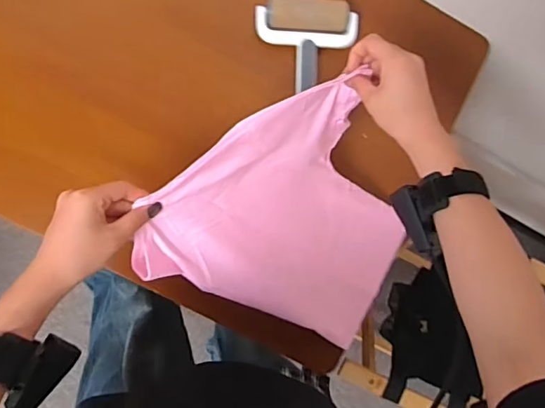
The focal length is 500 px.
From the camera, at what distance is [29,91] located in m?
0.659

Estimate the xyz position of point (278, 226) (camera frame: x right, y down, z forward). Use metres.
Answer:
(0.007, 0.026, 0.583)

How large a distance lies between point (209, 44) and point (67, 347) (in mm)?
452

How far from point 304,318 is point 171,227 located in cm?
21.5

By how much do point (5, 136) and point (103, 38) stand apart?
182 mm

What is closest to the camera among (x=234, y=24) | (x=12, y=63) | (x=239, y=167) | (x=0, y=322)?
(x=0, y=322)

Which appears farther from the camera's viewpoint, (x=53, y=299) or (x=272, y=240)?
(x=272, y=240)

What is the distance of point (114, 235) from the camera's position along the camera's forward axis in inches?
18.06

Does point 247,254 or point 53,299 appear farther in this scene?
point 247,254

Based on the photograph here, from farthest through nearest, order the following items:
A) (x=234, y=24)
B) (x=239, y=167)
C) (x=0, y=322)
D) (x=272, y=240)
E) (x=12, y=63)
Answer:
(x=234, y=24)
(x=12, y=63)
(x=272, y=240)
(x=239, y=167)
(x=0, y=322)

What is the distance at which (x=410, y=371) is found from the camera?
956 mm

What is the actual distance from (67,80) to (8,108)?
0.081m

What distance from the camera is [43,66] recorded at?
65.9cm

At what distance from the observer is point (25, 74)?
2.140ft

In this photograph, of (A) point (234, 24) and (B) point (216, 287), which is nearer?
(B) point (216, 287)

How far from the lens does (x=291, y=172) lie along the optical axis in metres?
0.575

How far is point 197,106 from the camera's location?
0.726m

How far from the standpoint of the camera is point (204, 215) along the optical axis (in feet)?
1.728

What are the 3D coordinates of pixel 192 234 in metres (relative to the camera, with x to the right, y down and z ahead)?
(-0.084, 0.032, 0.527)

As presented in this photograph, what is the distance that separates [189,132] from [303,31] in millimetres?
216

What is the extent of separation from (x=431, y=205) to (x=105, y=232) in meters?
0.298

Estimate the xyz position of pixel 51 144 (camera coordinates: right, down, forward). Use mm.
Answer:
(-299, -81, 683)

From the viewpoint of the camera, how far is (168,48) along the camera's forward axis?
2.321ft
